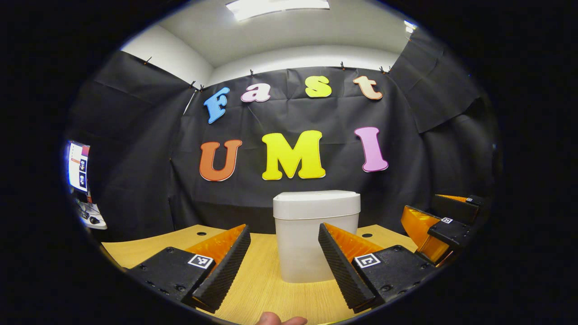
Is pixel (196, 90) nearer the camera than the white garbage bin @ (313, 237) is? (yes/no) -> no
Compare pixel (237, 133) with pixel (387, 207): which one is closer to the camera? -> pixel (387, 207)
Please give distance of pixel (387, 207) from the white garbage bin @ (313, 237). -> 25.4 in
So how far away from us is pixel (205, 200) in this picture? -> 28.7 in
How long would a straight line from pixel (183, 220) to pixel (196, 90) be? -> 47.3 in
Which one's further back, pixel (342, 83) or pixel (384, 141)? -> pixel (342, 83)
